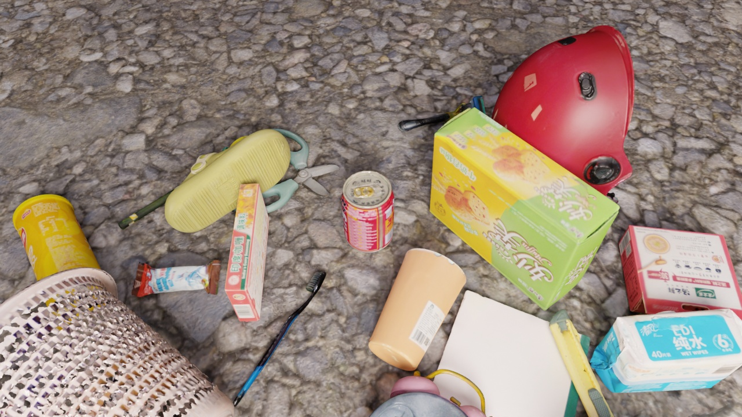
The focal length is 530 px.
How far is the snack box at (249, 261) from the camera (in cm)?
65.9
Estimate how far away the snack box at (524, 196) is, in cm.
63.6
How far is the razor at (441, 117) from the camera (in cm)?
83.6
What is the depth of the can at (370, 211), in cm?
67.9
